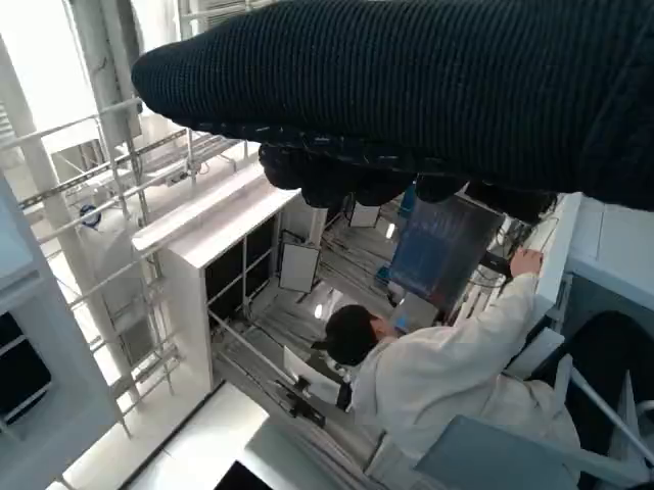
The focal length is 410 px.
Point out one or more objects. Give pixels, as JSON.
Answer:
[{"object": "seated person", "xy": [429, 378]}]

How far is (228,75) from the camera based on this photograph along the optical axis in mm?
73

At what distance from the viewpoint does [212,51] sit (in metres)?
0.074
